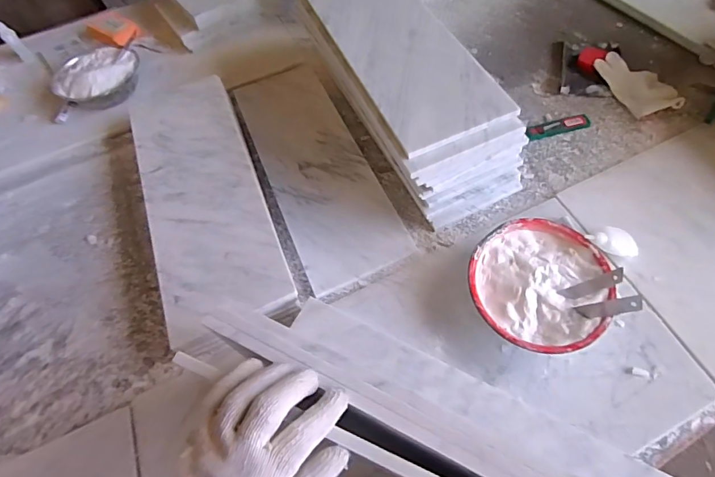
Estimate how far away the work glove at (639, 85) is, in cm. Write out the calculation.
Endpoints: (594, 62), (684, 102)
Real size ≈ 17.5 cm
Apparent size = √((684 - 594)² + (102 - 62)²) = 98 px
Focal length ≈ 440 px
Distance = focal length · real size / apparent size = 440 · 17.5 / 98 = 78.6 cm
